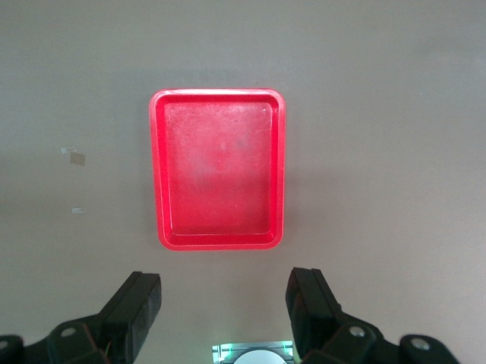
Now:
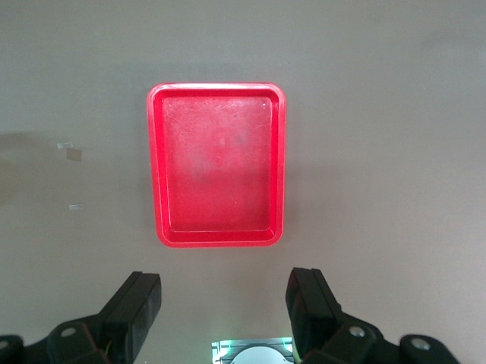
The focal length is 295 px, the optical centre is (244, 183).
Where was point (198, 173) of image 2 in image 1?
[199, 177]
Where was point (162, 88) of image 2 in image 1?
[164, 94]
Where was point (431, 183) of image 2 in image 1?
[429, 187]
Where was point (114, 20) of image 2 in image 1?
[118, 28]
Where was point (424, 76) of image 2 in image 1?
[421, 81]
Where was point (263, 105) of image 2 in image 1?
[263, 110]
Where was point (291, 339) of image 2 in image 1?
[291, 342]
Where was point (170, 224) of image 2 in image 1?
[171, 227]
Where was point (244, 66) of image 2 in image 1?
[245, 72]
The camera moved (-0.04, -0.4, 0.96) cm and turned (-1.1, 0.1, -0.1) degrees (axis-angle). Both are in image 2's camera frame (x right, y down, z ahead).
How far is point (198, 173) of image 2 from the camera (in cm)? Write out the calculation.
In image 1: (199, 177)
Lens distortion: small
Corrected for the turn = (199, 177) rotated by (1.1, -0.1, 0.1) degrees = (198, 171)
Parallax in y = 171 - 173 = -2 px, too small to triangulate
Depth by eye ≈ 61.3 cm
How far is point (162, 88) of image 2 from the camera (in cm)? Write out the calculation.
In image 1: (164, 94)
Lens distortion: small
Corrected for the turn = (164, 94) rotated by (1.1, -0.1, 0.1) degrees = (163, 88)
Parallax in x = 163 - 162 = 1 px, too small to triangulate
Depth by eye ≈ 54.8 cm
